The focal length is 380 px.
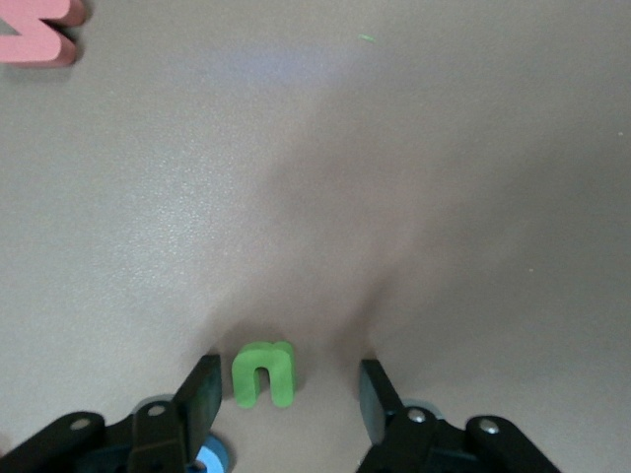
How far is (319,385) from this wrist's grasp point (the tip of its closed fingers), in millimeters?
16

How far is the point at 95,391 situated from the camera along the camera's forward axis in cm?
15.8

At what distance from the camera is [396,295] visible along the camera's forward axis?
14.5 cm

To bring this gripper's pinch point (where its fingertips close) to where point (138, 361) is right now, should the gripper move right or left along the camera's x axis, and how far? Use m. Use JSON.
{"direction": "left", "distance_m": 0.063}

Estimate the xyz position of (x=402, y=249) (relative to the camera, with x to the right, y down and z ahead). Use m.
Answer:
(0.032, 0.004, 0.142)

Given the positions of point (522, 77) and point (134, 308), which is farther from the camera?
point (134, 308)

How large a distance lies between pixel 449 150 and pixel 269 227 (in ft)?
0.23

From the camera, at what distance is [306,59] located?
133mm

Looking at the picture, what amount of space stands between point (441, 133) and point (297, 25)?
0.206 ft

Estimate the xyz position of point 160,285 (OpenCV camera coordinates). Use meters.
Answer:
(-0.062, 0.019, 0.149)

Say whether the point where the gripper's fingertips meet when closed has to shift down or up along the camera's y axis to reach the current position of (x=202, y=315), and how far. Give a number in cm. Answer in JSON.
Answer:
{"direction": "up", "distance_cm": 2.9}

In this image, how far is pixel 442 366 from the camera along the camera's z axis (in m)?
0.15

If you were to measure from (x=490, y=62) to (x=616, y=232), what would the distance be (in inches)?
3.01

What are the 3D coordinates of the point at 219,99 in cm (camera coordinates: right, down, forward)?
(-3.5, -5.0, 13.7)

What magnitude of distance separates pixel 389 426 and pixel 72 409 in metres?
0.14

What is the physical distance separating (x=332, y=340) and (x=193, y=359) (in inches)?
2.24

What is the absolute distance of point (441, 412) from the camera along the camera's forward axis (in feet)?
0.50

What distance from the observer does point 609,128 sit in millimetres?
132

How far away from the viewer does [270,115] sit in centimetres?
13.7

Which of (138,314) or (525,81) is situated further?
(138,314)

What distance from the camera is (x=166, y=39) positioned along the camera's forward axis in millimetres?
134

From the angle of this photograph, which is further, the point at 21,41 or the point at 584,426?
the point at 584,426

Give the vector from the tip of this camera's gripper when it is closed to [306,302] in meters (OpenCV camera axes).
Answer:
(0.006, -0.035, -0.016)

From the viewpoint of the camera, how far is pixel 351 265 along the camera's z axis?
144 millimetres

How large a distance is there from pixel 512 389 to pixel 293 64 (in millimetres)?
148
